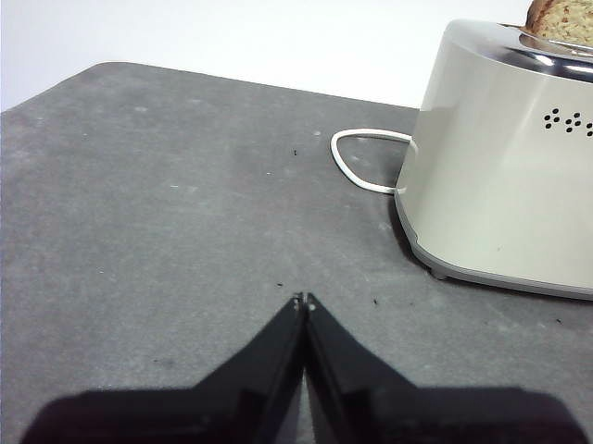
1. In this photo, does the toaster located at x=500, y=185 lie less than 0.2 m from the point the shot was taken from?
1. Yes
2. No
2
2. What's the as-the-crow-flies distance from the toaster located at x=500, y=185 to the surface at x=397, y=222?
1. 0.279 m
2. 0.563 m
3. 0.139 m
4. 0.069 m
3
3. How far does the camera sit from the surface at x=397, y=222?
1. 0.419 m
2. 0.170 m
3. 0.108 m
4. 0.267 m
1
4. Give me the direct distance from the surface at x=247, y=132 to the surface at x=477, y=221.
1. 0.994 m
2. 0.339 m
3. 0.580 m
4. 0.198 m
2
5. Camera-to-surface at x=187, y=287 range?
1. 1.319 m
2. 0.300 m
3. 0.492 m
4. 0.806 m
2
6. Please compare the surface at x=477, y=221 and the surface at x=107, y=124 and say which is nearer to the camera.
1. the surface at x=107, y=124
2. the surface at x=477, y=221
2
